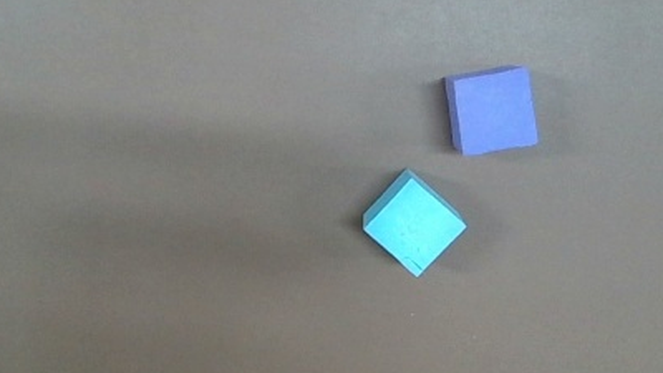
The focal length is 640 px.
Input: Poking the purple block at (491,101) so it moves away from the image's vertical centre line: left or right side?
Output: left
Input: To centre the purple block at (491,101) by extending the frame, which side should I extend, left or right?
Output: right
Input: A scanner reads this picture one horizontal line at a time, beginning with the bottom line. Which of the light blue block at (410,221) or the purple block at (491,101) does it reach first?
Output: the light blue block
